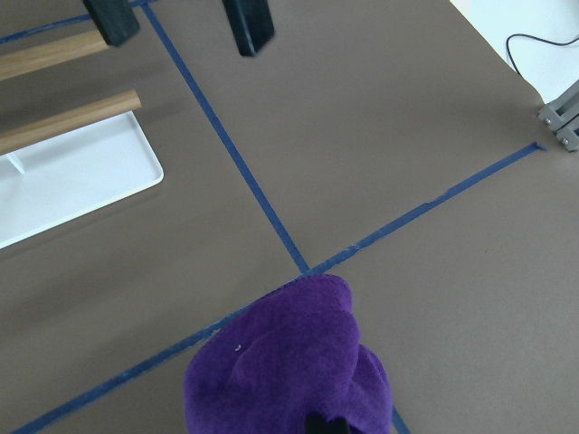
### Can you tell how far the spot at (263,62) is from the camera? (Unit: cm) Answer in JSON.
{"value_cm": 51.4}

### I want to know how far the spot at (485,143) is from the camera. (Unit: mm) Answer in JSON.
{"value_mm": 516}

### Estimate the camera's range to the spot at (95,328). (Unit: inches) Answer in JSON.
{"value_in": 14.5}

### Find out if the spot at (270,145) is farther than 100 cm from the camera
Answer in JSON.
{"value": false}

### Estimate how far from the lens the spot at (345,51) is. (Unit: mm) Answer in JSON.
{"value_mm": 543}

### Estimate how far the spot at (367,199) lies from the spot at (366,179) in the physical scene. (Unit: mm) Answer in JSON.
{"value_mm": 25}

